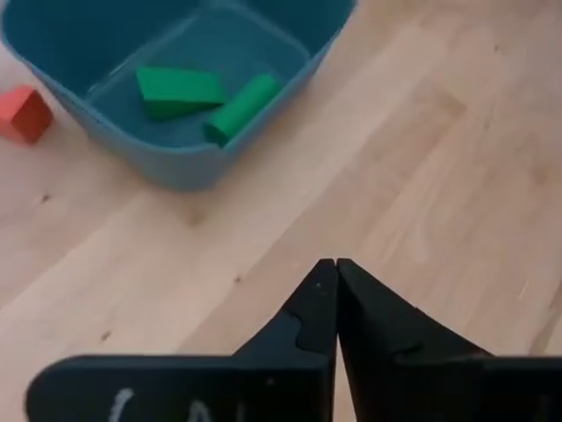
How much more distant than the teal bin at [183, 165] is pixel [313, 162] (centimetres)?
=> 7.8 cm
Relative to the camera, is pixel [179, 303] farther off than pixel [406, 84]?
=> No
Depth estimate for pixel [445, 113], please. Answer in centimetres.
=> 33.0 cm
